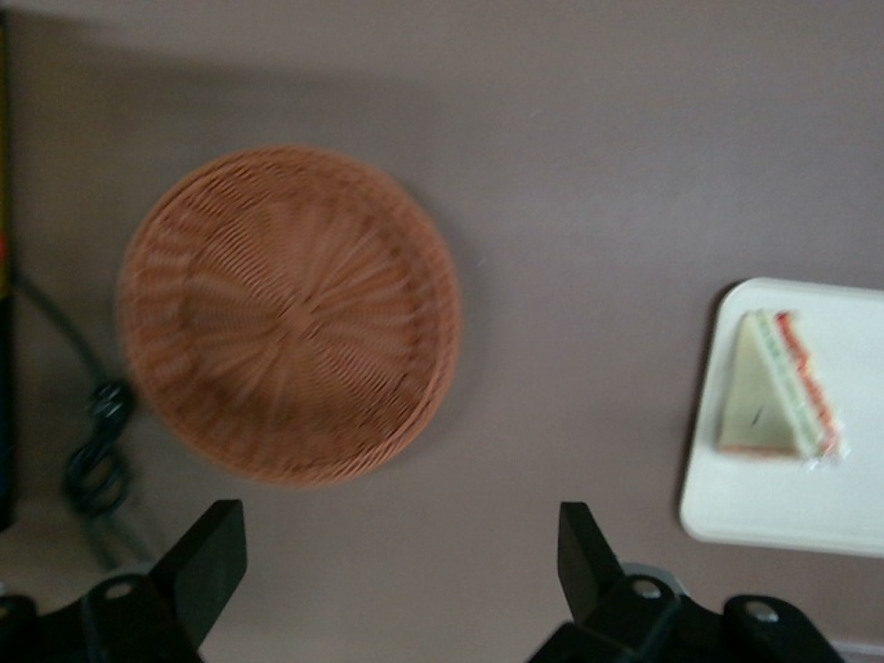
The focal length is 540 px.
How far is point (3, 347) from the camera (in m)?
0.50
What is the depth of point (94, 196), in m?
0.49
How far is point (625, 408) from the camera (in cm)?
52.8
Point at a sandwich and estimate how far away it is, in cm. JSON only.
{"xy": [781, 391], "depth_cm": 47.2}
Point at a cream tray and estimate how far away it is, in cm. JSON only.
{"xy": [772, 514], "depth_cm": 54.4}
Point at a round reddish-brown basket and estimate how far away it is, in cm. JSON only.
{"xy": [289, 315], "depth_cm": 49.6}
